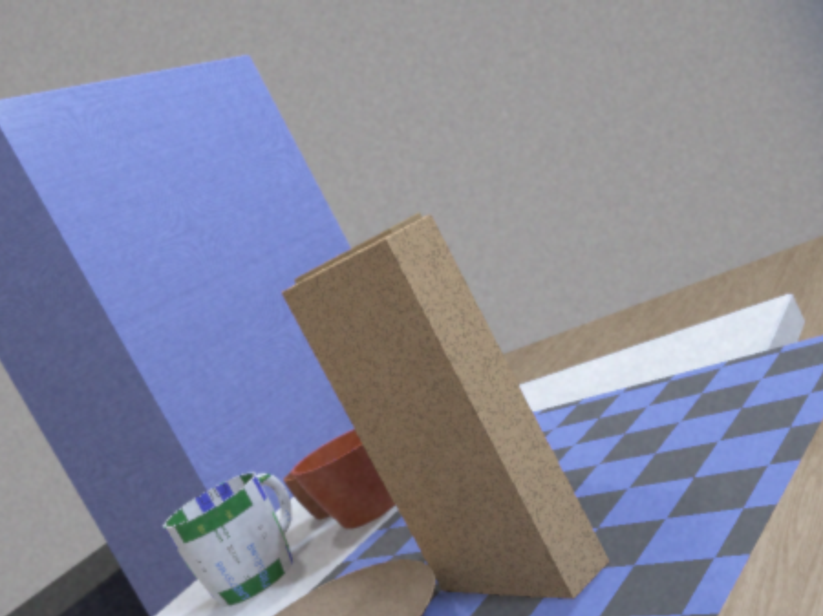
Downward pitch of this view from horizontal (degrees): 5
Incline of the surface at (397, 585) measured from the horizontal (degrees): 28
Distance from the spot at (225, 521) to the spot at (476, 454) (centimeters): 30.5
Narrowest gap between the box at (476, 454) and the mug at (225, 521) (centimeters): 21.0
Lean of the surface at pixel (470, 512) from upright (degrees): 0
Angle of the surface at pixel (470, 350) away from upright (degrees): 0
